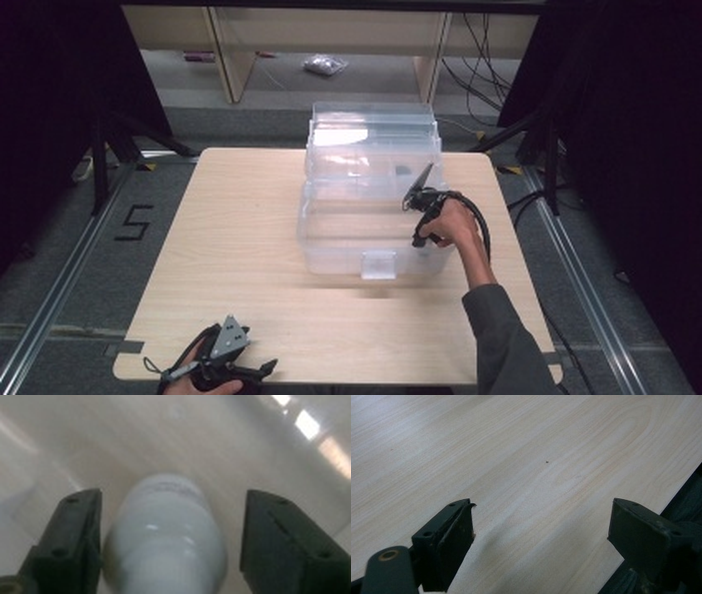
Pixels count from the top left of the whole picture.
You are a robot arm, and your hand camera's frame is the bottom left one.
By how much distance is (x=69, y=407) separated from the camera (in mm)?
140

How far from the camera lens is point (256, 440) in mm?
146

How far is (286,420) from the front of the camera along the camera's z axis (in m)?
0.145

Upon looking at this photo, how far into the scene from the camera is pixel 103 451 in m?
0.144

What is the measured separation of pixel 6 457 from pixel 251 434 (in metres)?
0.088

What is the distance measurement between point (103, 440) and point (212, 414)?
4.0 cm

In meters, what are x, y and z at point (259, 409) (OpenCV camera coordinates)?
(0.029, -0.030, 0.143)

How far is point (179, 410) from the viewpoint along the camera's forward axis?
14.2 centimetres

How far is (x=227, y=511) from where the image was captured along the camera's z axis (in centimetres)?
15.1

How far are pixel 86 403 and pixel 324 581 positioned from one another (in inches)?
3.93

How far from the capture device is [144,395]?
14.0cm

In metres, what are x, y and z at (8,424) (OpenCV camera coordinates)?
(-0.060, -0.025, 0.139)

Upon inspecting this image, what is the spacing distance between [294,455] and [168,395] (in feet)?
0.162

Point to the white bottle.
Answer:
(166, 557)

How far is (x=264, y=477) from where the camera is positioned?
149 millimetres
